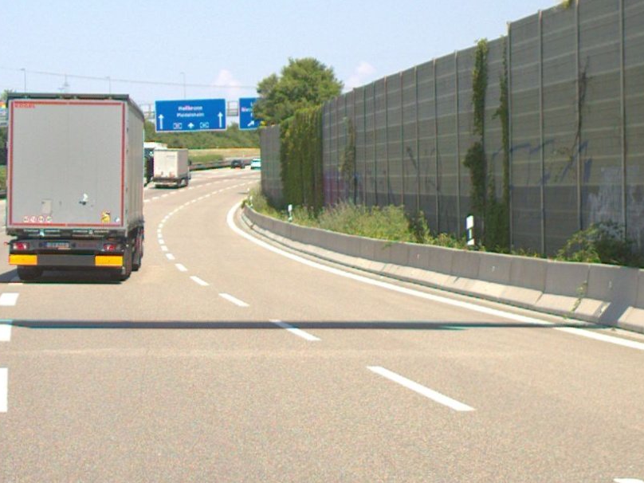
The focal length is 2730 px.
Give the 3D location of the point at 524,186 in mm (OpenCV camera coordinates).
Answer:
(4563, -1227, 62166)

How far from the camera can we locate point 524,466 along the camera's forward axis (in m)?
17.1

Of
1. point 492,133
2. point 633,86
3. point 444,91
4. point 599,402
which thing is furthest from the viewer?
point 444,91

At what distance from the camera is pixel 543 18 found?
59.2 metres

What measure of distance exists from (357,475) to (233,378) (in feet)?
30.2

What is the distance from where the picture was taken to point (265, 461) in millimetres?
17129

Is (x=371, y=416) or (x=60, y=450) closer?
(x=60, y=450)

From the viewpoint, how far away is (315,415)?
2100 centimetres

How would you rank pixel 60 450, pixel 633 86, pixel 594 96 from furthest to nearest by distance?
pixel 594 96, pixel 633 86, pixel 60 450

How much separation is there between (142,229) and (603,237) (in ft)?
42.1

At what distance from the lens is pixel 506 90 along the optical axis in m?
63.7

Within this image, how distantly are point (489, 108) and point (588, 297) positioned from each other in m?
24.2

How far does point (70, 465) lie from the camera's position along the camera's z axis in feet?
54.5

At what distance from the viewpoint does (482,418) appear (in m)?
21.0

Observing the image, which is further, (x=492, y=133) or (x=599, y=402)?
(x=492, y=133)

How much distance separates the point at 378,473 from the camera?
16.6 m

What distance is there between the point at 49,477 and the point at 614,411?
721cm

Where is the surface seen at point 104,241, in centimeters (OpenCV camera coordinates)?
(-448, 0, 5631)

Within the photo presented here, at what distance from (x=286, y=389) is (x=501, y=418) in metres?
3.64

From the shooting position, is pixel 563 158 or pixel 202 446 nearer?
pixel 202 446

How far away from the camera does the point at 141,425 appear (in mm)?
19603

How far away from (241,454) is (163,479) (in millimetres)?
1603

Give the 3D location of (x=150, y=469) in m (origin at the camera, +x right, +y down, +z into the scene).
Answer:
(-1.04, 1.37, 16.44)
